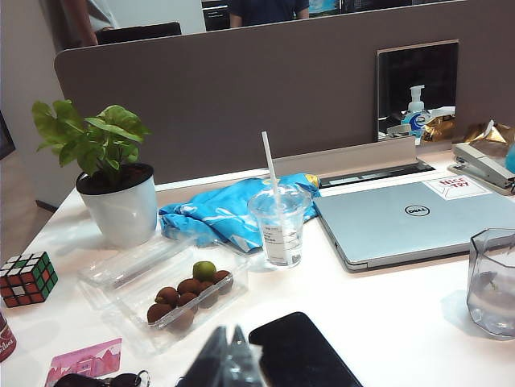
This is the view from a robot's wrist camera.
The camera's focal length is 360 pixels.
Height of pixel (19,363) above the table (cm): 0
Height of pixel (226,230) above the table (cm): 3
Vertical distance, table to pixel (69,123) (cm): 24
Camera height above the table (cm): 36
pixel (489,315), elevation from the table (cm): 3
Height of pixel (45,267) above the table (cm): 4
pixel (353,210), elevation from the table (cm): 2
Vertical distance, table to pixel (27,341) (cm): 0
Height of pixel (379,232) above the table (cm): 2
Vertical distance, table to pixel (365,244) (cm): 2
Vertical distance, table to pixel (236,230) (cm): 3
